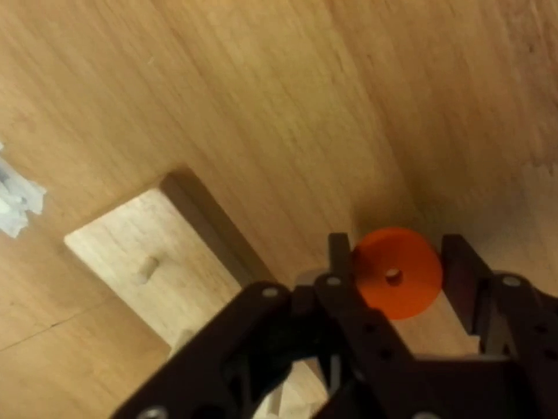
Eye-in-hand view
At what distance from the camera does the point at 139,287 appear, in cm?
19.2 cm
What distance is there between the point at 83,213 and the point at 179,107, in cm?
6.8 cm
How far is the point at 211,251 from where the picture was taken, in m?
0.177 m
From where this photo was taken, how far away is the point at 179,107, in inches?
6.3 in
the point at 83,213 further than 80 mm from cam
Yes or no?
yes
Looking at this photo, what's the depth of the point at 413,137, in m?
0.151 m
